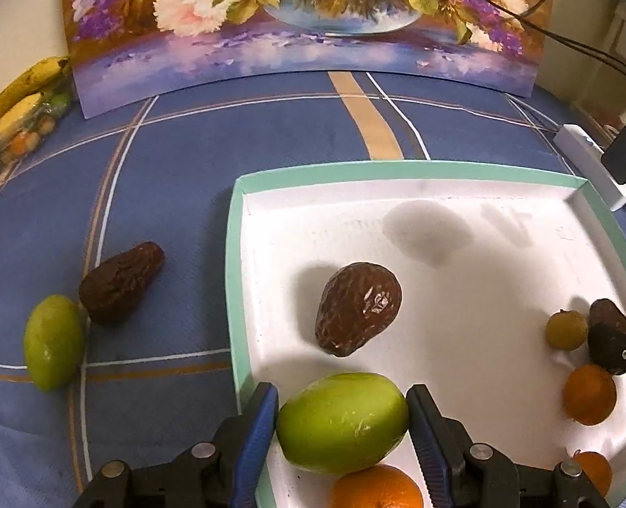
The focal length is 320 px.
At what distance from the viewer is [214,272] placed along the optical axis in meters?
0.171

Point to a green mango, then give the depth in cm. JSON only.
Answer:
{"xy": [342, 423], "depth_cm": 9.2}

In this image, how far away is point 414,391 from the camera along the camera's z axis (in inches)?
3.93

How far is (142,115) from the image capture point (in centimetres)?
27.1

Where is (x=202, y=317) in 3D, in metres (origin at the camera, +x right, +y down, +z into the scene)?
(-0.058, 0.032, 0.157)

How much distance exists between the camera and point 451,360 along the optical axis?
0.470ft

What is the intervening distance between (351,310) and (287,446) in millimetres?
61

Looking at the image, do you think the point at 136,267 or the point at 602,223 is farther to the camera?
the point at 602,223

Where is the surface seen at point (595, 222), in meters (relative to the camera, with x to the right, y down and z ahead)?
(0.245, -0.041, 0.198)

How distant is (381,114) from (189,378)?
0.249 meters

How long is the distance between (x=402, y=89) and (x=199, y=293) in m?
0.288

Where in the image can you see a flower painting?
[307,10]

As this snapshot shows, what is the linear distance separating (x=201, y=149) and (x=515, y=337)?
0.824ft

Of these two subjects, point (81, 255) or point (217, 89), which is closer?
point (81, 255)

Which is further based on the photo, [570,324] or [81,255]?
[81,255]

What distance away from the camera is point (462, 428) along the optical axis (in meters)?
0.075

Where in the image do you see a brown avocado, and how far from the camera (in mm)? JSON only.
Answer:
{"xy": [121, 281], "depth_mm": 145}

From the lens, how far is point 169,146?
0.234 metres

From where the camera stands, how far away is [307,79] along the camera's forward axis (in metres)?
0.304

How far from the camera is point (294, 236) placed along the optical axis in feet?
0.599
